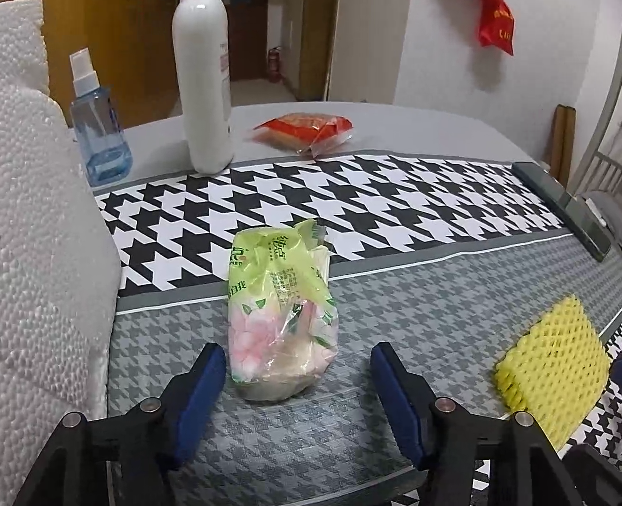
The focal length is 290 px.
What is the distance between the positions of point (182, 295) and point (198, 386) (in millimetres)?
70

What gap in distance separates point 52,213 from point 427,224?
0.216m

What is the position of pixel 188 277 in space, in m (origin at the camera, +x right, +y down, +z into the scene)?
(-0.068, 0.013, 0.150)

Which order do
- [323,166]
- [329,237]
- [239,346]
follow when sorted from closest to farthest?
1. [239,346]
2. [329,237]
3. [323,166]

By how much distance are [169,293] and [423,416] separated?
0.436 feet

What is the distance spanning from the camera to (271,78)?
9.858 ft

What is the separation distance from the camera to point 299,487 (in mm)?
85

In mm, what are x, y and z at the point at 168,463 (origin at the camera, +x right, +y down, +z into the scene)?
(-37, 55, 54)

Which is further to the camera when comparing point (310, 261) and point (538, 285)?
point (538, 285)

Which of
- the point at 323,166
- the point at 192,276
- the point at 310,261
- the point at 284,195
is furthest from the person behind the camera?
the point at 323,166

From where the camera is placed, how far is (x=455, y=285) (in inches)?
6.31

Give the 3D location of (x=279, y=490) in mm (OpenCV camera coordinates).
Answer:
(-11, 91, 83)

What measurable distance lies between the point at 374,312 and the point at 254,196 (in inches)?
4.58

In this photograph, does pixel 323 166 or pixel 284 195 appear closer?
pixel 284 195

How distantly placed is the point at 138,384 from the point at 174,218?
11.5 centimetres

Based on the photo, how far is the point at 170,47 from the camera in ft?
6.960

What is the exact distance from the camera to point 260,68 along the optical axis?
3.049 meters

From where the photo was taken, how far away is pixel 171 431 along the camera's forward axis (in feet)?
0.201

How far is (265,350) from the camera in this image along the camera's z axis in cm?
10.0

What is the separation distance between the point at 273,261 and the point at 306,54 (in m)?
2.694

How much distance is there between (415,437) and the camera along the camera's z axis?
64mm

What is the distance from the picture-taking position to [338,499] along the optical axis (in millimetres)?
82

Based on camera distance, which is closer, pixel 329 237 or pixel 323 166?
pixel 329 237
